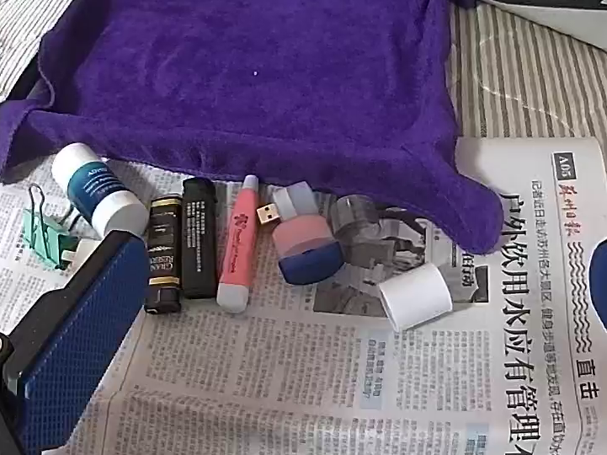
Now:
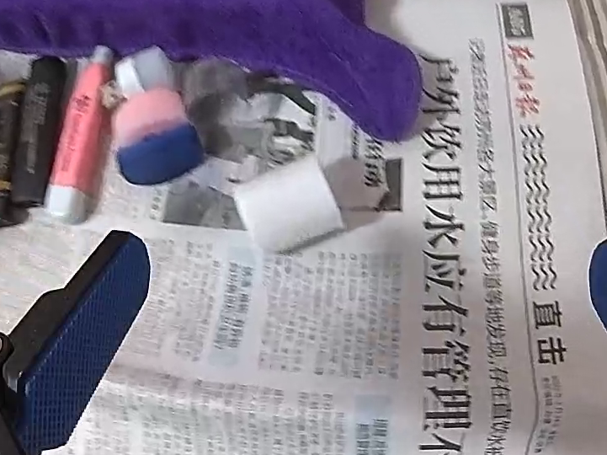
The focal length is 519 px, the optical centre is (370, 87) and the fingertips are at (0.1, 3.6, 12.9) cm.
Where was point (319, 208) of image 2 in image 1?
[440, 300]
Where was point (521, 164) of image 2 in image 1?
[568, 269]
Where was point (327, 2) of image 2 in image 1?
[441, 160]
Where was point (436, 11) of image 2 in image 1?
[507, 158]
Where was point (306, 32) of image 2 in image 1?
[423, 180]
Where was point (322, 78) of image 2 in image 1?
[430, 210]
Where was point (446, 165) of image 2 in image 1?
[517, 271]
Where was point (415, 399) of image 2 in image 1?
[504, 422]
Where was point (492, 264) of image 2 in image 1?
[549, 336]
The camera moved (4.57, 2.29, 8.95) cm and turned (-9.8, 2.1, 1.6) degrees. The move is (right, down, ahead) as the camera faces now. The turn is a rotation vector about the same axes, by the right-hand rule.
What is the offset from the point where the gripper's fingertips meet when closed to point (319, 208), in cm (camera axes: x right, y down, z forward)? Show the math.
Match in image 1: (440, 300)
Lens distortion: too large to triangulate
Depth by eye: about 16.9 cm
Right of the camera = (x - centre x) * depth / focal length = (319 - 370) * 16.9 / 519 = -1.7 cm
Down from the camera = (y - centre y) * depth / focal length = (208 - 87) * 16.9 / 519 = 3.9 cm
Offset = (right, down, depth) - fingertips = (-1.7, 3.9, 16.9) - (0.1, 3.6, 12.9) = (-1.8, 0.3, 4.0) cm
Is that point where the fingertips would close? no
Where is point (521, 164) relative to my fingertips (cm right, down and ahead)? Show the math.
Match in image 1: (568, 269)
Lens distortion: too large to triangulate
Depth by eye: about 19.7 cm
Right of the camera: about 6.0 cm
Down from the camera: about 3.0 cm
Offset = (right, down, depth) - fingertips = (6.0, 3.0, 19.7) - (0.1, 3.6, 12.9) = (5.9, -0.6, 6.8) cm
Is that point where the fingertips would close? no
